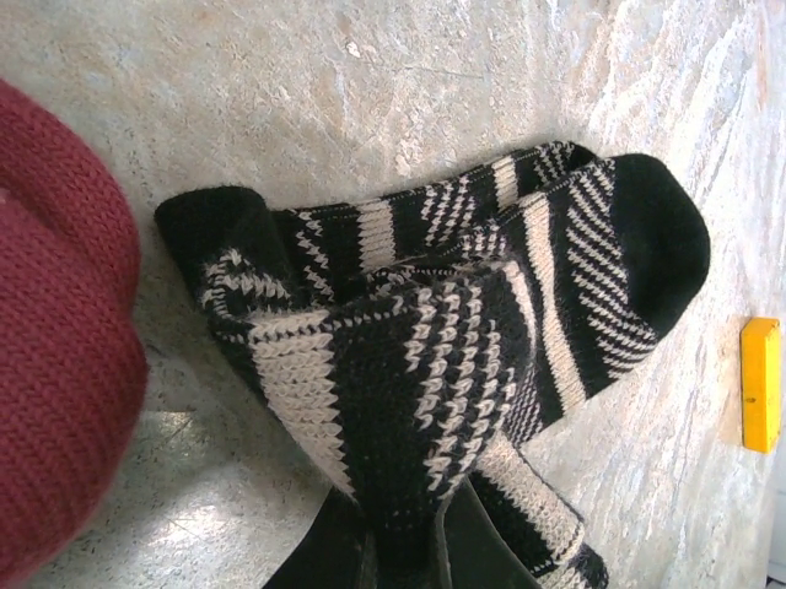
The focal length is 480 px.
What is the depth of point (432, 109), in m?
0.130
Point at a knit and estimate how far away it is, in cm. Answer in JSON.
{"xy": [71, 358], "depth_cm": 6.0}
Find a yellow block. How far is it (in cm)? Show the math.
Pixel: (763, 331)
Opposite edges: (759, 318), (762, 452)
Span in the image = sqrt((762 - 759)^2 + (452 - 318)^2) = 134 px
Actual span: about 9.5 cm
Depth = focal length * actual span / span in the image = 480 * 9.5 / 134 = 34.0 cm
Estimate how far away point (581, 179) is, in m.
0.146
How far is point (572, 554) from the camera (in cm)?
9.0
